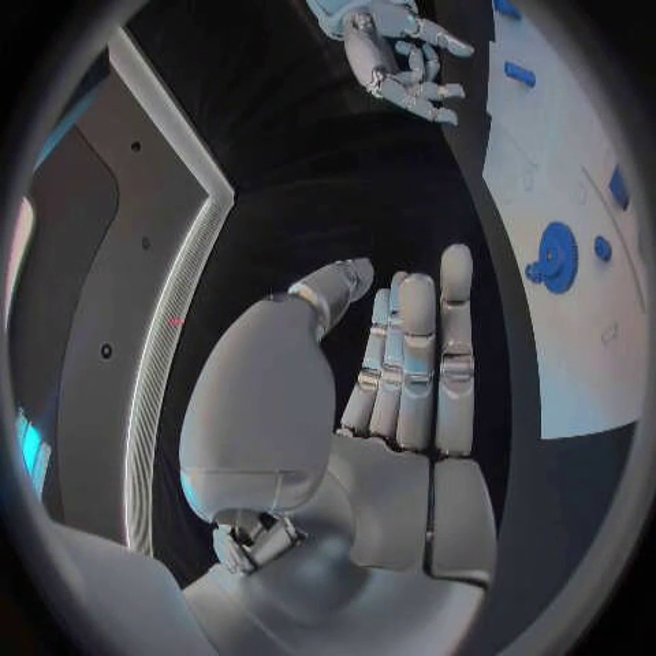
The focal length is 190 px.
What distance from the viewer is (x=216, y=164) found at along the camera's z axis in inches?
55.38

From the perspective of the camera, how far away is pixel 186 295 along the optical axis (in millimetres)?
1123

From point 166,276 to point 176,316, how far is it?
0.265m

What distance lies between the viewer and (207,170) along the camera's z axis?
4.368ft

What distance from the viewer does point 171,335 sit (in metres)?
1.004

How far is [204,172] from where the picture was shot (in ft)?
4.280

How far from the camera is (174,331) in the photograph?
102.3cm

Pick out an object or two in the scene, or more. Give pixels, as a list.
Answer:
- blue gear (555,254)

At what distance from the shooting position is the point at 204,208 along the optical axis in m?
1.296

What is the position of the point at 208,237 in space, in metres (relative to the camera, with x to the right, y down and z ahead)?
(-1.042, -0.626, 1.308)

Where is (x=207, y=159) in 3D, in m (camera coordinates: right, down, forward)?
(-1.247, -1.372, 1.324)

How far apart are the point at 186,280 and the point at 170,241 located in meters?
0.294

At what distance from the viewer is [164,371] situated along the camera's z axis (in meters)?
0.930
